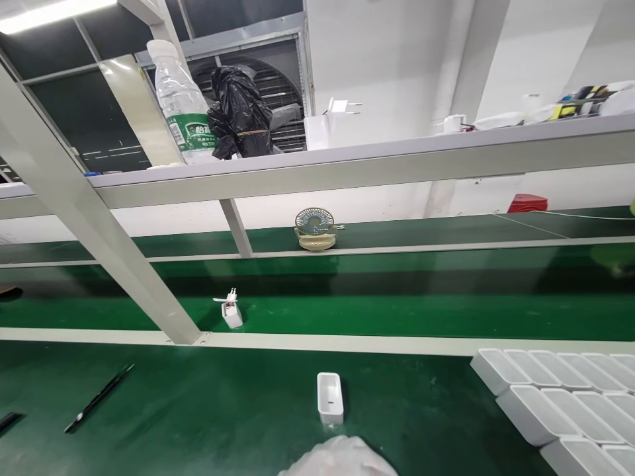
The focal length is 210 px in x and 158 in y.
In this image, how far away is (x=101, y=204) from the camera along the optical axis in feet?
0.84

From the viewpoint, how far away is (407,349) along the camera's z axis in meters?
0.41

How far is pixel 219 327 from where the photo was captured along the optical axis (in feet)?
1.56

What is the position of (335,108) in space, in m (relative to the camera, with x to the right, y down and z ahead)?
(0.021, -0.219, 0.272)

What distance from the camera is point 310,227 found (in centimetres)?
83.6

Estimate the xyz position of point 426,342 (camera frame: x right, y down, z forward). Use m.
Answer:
(0.208, 0.269, 0.431)

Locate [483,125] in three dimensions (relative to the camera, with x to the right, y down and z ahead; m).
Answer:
(0.225, -0.205, 0.320)

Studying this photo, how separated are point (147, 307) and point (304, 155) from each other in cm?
43.0

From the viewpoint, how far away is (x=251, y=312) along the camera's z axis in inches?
20.47

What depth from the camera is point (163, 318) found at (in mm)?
368

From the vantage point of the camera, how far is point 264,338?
1.458ft

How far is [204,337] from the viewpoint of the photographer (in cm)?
44.2

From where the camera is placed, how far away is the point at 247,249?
0.81 metres

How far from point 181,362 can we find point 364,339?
0.38 m
